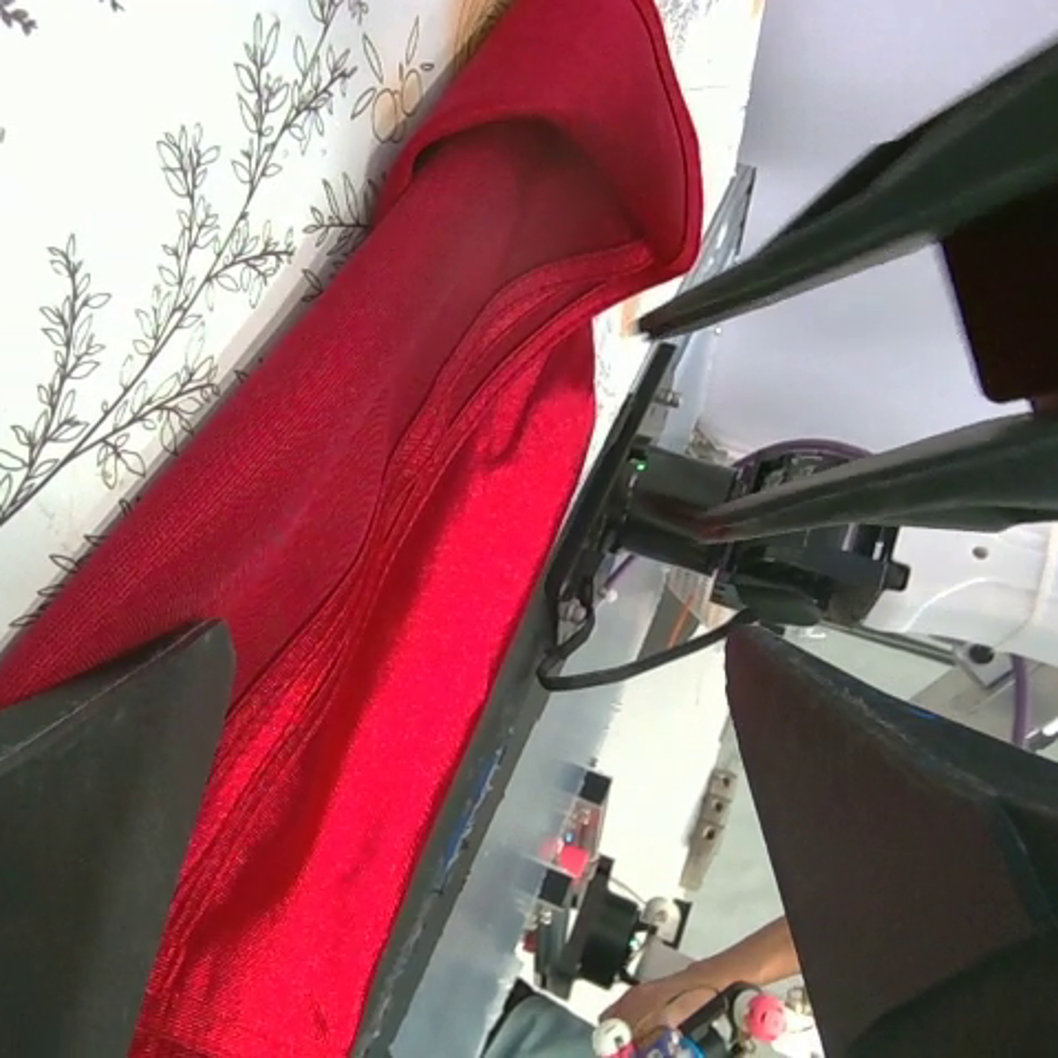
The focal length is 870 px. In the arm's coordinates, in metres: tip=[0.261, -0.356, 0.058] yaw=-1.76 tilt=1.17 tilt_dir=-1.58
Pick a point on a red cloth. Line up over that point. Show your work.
Red cloth: pixel (360, 512)
Going straight down, the gripper lands at: (285, 580)
Offset right in the image ~ 0.025 m
Offset up in the image ~ -0.001 m
Image right, in the arm's axes = (cos(yaw), sin(yaw)) = (cos(-1.76), sin(-1.76)) = (-0.188, -0.982)
Image up, in the arm's axes = (-sin(yaw), cos(yaw)) = (0.982, -0.188)
Move = offset right * image right + offset up * image up = 0.025 * (-0.188, -0.982) + (-0.001) * (0.982, -0.188) = (-0.006, -0.024) m
Goal = tip + move = (0.261, -0.356) + (-0.006, -0.024) = (0.255, -0.380) m
Distance to move = sqrt((-0.006)**2 + (-0.024)**2) = 0.025 m
Lined up to begin with (within 0.02 m)? 0.025 >= 0.02, so no
